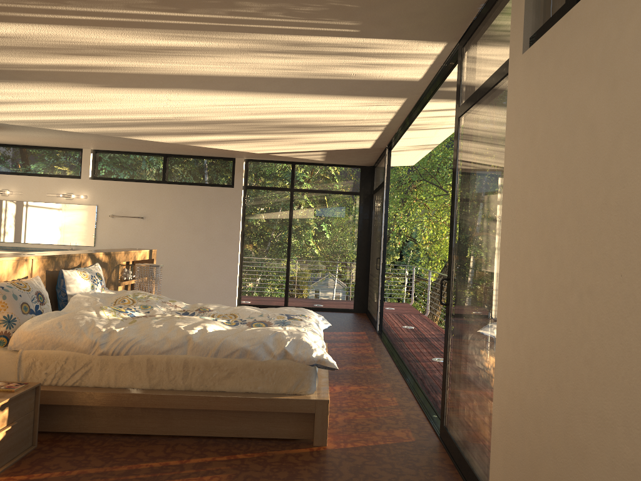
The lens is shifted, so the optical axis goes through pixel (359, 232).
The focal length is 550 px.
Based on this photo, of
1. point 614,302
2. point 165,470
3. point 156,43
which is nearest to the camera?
point 614,302

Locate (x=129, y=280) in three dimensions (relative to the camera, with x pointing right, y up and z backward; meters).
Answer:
(-2.43, -0.52, -5.87)

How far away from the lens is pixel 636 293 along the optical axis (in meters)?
1.33

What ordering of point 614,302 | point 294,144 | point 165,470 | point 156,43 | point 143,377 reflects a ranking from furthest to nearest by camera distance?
point 294,144 > point 143,377 > point 156,43 > point 165,470 > point 614,302

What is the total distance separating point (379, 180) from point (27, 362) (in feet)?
19.0

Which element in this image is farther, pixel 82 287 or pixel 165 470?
pixel 82 287

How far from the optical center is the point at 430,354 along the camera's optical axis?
6.08m

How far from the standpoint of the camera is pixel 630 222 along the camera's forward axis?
138 centimetres

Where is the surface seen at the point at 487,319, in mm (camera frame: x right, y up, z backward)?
(604, -408, -2599)

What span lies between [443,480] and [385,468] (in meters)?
0.31

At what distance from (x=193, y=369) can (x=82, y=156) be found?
702 cm

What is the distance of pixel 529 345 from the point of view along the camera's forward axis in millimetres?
1988

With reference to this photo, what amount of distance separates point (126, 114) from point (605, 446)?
4.14 m

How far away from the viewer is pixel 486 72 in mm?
2851

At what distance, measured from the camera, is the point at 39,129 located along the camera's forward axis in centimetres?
481

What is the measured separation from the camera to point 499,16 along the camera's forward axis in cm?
266

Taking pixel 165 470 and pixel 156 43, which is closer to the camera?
pixel 165 470

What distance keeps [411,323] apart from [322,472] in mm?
5605

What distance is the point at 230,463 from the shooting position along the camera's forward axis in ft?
9.51

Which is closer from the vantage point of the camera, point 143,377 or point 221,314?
point 143,377

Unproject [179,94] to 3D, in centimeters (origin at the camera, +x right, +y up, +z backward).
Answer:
(-130, 99, -399)

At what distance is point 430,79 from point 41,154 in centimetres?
743

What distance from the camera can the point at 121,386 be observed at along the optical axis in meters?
3.22
